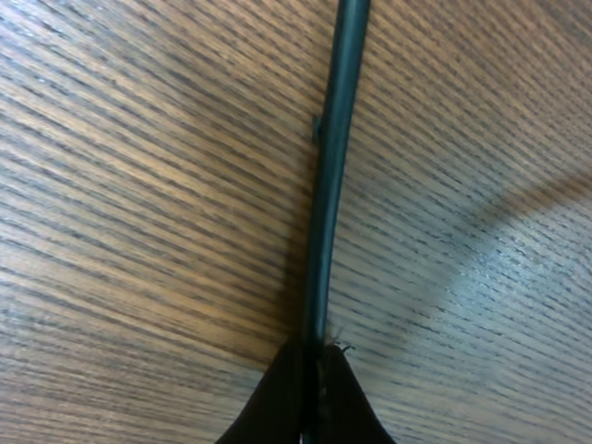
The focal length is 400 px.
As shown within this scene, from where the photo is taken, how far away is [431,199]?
0.294 feet

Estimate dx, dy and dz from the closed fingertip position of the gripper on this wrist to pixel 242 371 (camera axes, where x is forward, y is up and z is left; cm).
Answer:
(0.1, -0.2, 1.6)

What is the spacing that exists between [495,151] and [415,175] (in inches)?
0.79

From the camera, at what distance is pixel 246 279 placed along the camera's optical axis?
0.09 m

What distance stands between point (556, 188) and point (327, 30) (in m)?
0.07

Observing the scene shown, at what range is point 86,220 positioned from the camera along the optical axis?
0.251ft

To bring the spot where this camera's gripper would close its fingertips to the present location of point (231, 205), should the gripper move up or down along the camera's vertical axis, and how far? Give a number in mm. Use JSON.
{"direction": "up", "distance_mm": 37}

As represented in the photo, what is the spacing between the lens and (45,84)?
2.66 inches

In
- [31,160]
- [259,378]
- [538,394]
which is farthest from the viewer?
[538,394]

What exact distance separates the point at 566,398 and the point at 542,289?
49 millimetres

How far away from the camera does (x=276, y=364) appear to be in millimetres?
80

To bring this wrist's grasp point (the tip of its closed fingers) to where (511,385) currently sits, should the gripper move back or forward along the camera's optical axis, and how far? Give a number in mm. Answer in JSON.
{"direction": "forward", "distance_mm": 22}

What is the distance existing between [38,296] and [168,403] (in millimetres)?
38

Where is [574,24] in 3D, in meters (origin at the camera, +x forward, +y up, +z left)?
(0.082, 0.042, -0.059)

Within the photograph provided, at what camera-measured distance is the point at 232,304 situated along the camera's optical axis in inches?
3.49

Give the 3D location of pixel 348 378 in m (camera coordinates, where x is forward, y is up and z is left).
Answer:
(0.075, -0.029, -0.010)

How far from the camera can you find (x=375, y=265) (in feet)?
0.30

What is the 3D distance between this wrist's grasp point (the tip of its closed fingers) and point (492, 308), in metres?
0.05

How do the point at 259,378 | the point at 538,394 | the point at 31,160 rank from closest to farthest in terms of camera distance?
1. the point at 31,160
2. the point at 259,378
3. the point at 538,394

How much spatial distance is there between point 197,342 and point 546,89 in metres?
0.10

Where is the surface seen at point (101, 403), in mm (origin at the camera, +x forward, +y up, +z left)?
(91, -41, 44)

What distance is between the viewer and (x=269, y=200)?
0.08m

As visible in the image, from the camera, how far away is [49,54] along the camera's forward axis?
0.217 feet

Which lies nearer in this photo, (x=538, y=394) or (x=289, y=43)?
(x=289, y=43)

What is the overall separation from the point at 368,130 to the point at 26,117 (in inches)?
2.41
